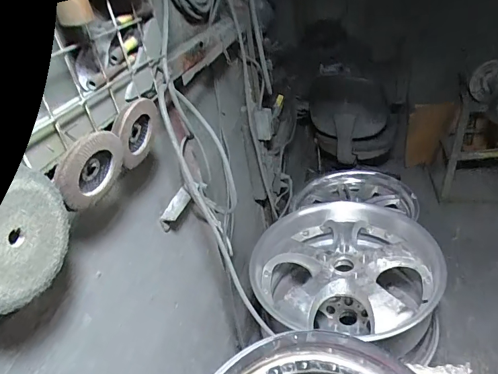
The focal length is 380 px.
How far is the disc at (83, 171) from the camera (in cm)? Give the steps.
Edge pixels: (62, 197), (120, 139)
Physical size ~ 9.6 cm
Size in pixels = sqrt((120 - 62)**2 + (197 - 139)**2) = 82 px
Depth = focal length * physical size / size in pixels = 380 * 9.6 / 82 = 44.5 cm
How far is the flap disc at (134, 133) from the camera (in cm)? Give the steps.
Edge pixels: (146, 98), (124, 167)
Physical size ~ 10.2 cm
Size in pixels = sqrt((146 - 124)**2 + (167 - 98)**2) = 72 px
Depth = focal length * physical size / size in pixels = 380 * 10.2 / 72 = 53.8 cm
